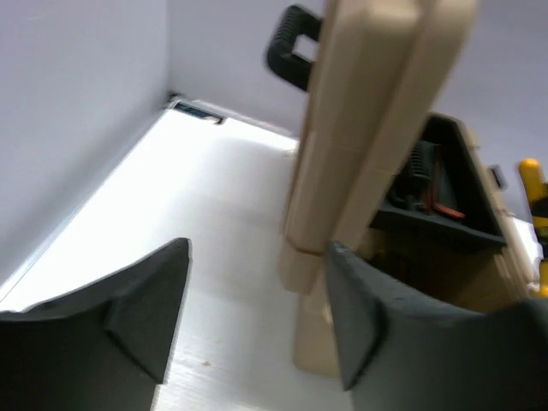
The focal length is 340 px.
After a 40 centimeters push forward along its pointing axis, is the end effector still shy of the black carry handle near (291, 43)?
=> no
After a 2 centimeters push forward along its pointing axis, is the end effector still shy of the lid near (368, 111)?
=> yes
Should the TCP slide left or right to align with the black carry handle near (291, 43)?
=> right
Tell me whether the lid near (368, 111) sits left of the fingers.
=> no
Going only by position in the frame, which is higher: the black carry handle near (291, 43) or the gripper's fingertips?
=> the black carry handle near (291, 43)
